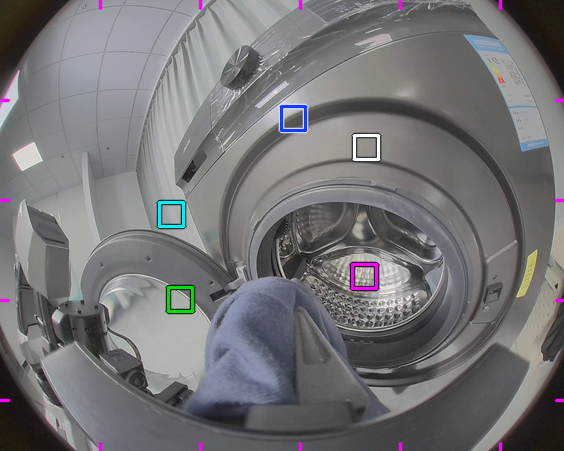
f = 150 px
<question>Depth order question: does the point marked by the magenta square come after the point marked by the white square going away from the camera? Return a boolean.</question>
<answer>True</answer>
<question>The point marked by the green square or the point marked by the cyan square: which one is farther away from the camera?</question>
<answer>The point marked by the cyan square</answer>
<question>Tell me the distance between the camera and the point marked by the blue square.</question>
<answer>13.2 cm</answer>
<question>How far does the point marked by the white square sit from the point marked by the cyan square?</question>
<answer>228.1 cm</answer>
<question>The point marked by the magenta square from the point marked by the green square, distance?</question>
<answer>49.5 cm</answer>
